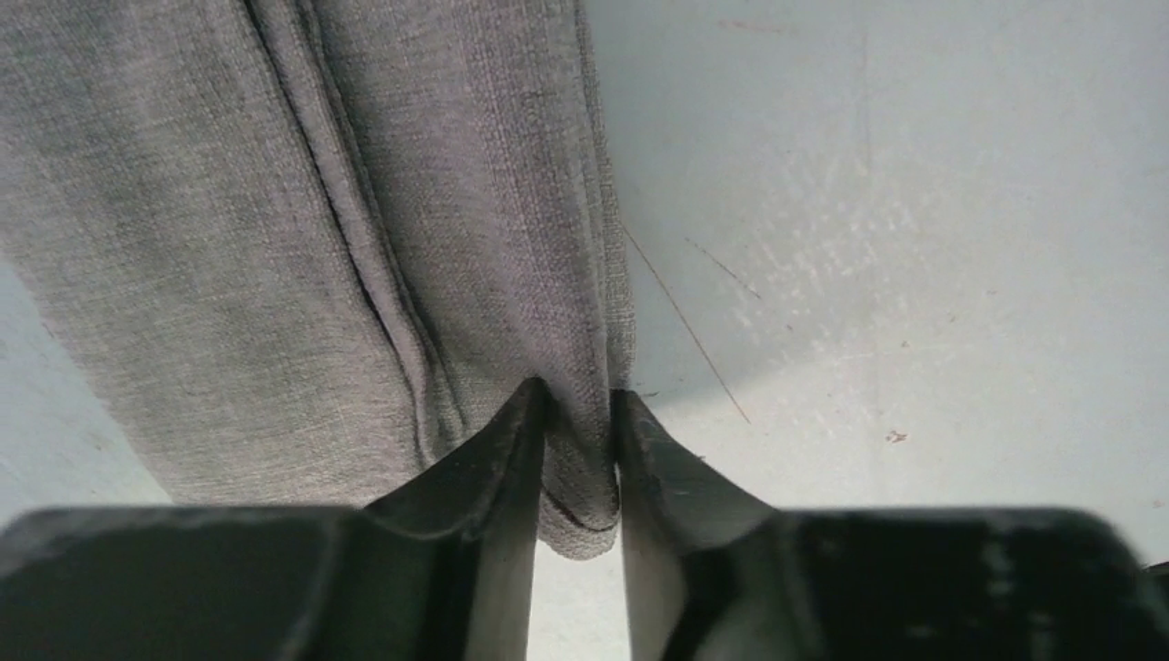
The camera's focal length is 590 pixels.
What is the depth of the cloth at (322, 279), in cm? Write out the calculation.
Actual span ≈ 14.3 cm
Edge pixels: (22, 279), (626, 279)
Span in the image = 626 - 22 = 604 px
Depth = focal length × actual span / span in the image = 590 × 14.3 / 604 = 14.0 cm
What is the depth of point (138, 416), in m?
0.154
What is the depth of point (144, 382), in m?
0.150
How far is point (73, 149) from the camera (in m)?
0.125
